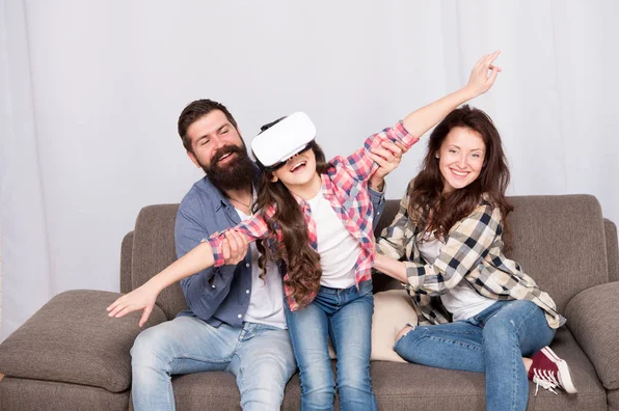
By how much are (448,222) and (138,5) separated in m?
1.66

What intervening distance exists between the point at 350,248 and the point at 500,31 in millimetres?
1277

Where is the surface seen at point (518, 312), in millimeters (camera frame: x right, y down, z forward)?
(606, 311, 2252)

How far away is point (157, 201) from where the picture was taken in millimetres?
3365

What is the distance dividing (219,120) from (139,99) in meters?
0.95

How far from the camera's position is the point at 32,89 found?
10.9 ft

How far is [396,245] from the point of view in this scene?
2.50m

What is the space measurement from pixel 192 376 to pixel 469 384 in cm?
79

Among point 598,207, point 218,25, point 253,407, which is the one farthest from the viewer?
point 218,25

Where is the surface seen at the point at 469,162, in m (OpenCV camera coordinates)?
(0.48, -0.13, 2.33)

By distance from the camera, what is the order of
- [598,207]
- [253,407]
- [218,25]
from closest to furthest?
[253,407]
[598,207]
[218,25]

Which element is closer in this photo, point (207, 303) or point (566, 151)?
point (207, 303)

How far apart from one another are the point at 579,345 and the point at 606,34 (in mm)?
1393

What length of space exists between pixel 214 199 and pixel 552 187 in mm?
1494

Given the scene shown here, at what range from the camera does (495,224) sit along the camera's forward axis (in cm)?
233

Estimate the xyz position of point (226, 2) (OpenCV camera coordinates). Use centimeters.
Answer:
(-34, -83, 316)

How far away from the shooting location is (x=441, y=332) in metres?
2.30

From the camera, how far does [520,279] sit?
7.80ft

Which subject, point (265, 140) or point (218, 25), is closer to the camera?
point (265, 140)

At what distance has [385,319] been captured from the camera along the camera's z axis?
2.44 meters

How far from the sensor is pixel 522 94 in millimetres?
3111

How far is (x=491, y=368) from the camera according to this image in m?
2.12
